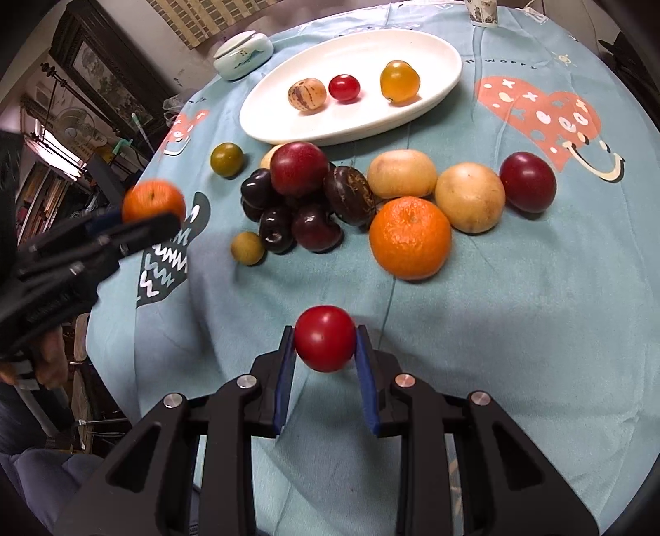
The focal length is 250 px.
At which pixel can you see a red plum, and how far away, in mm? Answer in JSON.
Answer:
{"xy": [298, 168], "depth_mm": 143}

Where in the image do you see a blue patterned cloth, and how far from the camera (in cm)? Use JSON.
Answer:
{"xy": [516, 309], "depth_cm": 11.4}

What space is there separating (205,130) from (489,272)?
1.422ft

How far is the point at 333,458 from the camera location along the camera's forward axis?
117mm

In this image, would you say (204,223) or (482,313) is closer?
(482,313)

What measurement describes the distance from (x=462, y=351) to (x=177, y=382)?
22.4cm

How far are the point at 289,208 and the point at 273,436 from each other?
140mm

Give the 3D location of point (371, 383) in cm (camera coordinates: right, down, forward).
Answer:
(1.5, 3.9, 7.9)

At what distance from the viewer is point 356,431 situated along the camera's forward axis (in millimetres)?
121

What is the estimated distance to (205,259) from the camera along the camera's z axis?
8.59 inches

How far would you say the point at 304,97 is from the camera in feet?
0.690

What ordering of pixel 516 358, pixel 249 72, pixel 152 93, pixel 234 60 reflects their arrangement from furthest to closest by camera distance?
pixel 152 93 > pixel 249 72 > pixel 234 60 > pixel 516 358

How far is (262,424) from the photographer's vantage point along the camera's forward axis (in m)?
0.064

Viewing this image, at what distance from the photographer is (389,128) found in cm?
17.3

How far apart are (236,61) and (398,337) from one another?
0.563 meters

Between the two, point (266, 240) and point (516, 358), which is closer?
point (516, 358)

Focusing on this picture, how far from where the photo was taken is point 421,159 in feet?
0.455

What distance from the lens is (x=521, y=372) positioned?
0.101 metres

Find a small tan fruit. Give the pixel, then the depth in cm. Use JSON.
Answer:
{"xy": [247, 247], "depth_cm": 18.1}

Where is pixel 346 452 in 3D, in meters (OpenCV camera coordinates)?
(0.011, 0.104, 0.117)

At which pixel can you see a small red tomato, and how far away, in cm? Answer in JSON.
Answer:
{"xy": [326, 338], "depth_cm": 10.9}
